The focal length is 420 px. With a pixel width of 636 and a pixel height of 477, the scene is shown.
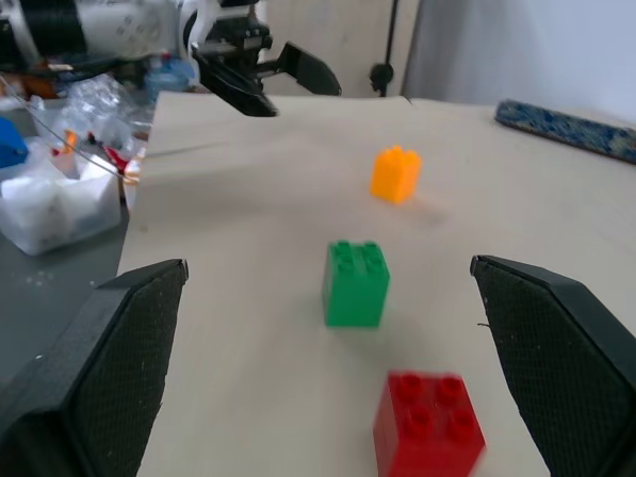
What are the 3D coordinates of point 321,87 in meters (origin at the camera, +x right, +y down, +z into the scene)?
(0.003, -0.135, 0.375)

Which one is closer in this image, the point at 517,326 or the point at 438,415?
the point at 517,326

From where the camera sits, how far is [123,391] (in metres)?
0.067

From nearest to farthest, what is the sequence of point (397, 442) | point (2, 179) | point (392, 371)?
1. point (397, 442)
2. point (392, 371)
3. point (2, 179)

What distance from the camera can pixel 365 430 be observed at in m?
0.178

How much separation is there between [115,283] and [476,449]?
0.128 m

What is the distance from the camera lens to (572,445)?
0.222ft

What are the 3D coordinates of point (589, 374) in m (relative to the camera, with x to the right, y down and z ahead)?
(0.042, 0.021, 0.065)

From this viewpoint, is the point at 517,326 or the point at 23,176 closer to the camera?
the point at 517,326

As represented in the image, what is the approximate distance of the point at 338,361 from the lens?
21.2 centimetres

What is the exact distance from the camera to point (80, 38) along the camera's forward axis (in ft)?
1.044

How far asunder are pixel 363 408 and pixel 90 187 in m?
1.178

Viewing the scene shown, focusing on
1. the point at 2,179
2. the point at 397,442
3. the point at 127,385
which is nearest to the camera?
the point at 127,385

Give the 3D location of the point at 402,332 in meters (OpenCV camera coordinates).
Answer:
(0.046, 0.052, 0.234)

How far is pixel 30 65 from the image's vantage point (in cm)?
31.6

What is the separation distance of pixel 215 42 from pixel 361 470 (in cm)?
30.9

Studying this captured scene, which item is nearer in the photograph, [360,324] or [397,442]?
[397,442]

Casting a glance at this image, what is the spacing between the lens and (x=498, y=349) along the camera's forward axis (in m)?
0.094

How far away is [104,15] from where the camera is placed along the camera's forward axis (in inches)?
12.44

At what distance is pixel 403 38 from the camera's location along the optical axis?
1152 mm

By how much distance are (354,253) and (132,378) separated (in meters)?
0.175

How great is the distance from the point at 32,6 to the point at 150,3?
3.19 inches

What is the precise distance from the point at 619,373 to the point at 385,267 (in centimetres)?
16.6
